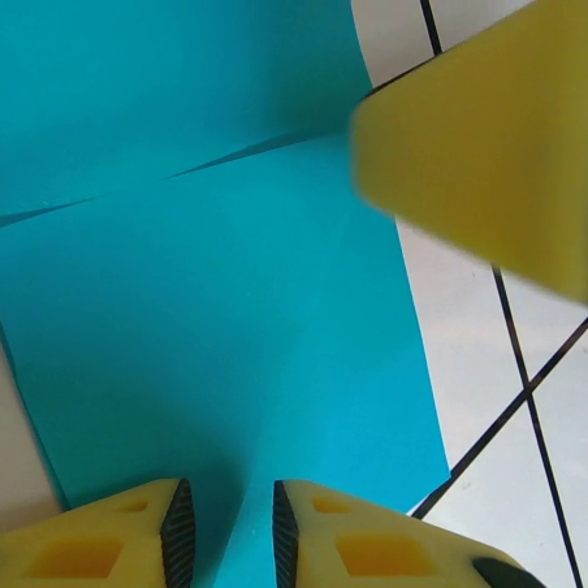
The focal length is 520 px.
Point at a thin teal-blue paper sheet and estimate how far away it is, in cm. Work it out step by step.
Pixel: (208, 324)
Opposite edges: (169, 180), (270, 534)
Size in the image = sqrt((270 - 169)^2 + (534 - 180)^2) = 368 px
Actual size: about 7.4 cm
Depth = focal length * actual size / size in the image = 520 * 7.4 / 368 = 10.5 cm
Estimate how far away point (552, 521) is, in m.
0.174
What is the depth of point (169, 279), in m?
0.094
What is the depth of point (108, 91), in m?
0.087
